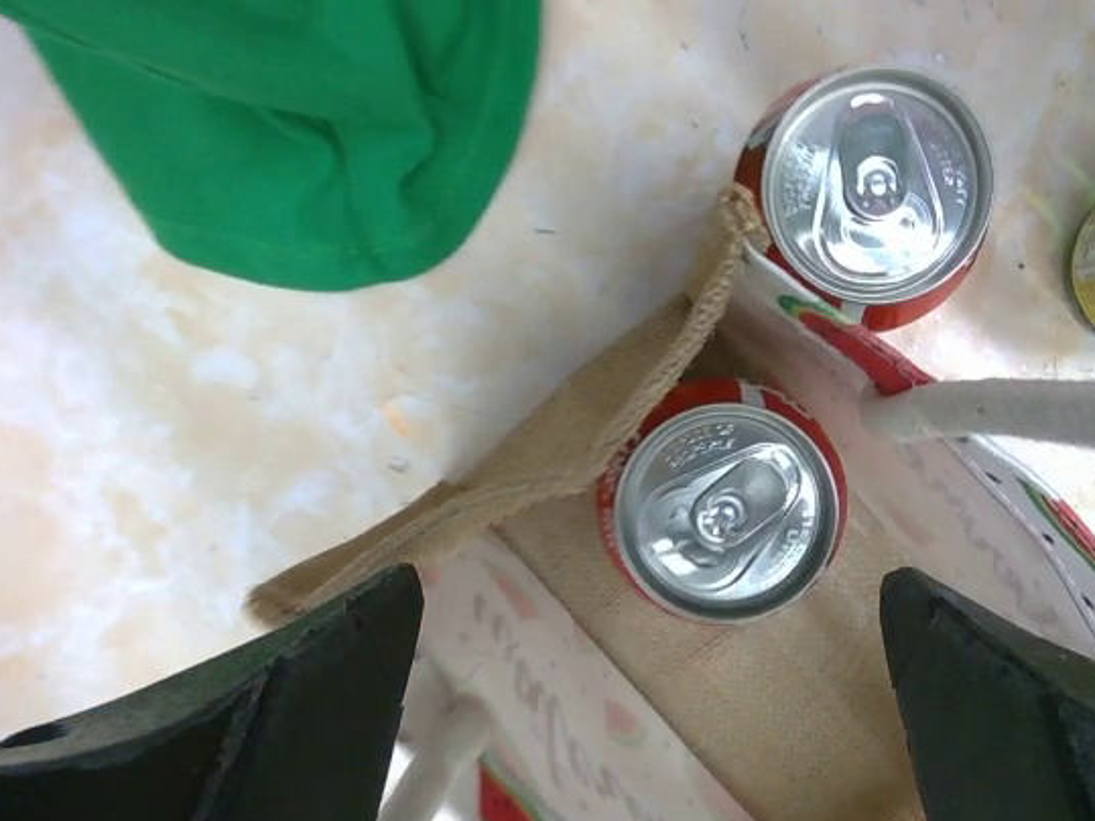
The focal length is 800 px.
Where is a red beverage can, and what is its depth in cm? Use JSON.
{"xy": [724, 500], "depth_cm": 19.1}
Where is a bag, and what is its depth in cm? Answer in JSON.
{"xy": [779, 700], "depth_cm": 31.6}
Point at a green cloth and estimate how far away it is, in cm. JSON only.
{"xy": [295, 141], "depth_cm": 27.1}
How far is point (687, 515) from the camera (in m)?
0.19
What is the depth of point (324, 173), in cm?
27.8
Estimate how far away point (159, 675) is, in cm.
32.1
